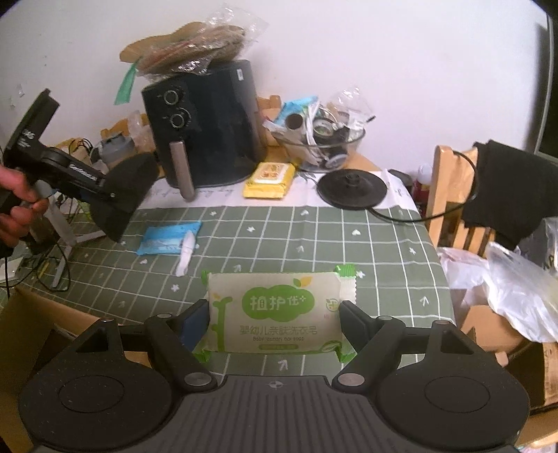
Give me the range from the camera to the black air fryer at pixel (206, 129).
Options: 50.8 cm | 110.7 cm
Answer: 50.8 cm
The small white tube at pixel (185, 253) nearer to the lens than the yellow wipes pack at pixel (270, 179)?
Options: Yes | No
Answer: Yes
dist pixel (235, 106) to the yellow wipes pack at pixel (270, 179)?
Options: 18.2 cm | 4.2 cm | 6.9 cm | 11.2 cm
Answer: 18.2 cm
